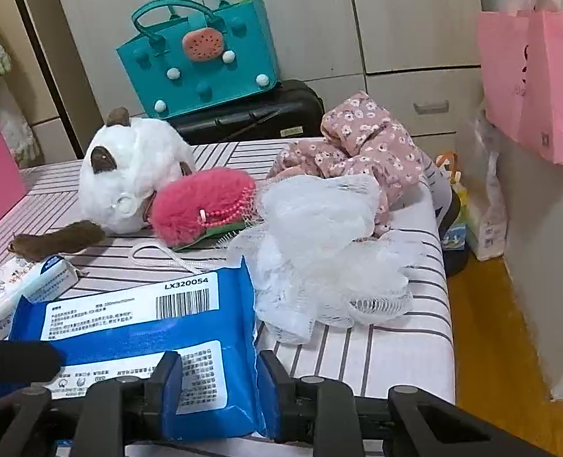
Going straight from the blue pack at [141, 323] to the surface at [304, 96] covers 79 centimeters.
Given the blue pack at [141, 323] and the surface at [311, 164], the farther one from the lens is the surface at [311, 164].
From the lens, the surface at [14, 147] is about 111 centimeters away.
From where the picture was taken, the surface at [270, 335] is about 19 centimeters away.
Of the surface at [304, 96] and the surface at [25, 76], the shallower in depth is the surface at [304, 96].
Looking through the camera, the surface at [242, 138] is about 87 centimeters away.
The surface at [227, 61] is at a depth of 82 centimeters.
